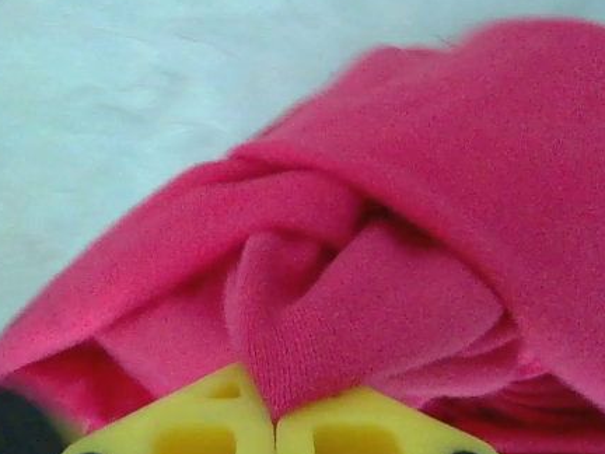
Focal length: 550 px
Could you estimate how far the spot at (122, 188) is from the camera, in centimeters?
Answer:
43.5
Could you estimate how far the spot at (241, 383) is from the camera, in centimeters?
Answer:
8.3
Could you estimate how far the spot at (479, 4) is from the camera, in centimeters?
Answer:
28.9
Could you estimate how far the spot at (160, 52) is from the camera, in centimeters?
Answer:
40.3
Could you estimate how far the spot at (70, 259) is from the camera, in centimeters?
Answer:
47.5
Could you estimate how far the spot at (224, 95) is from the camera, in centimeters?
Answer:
37.6
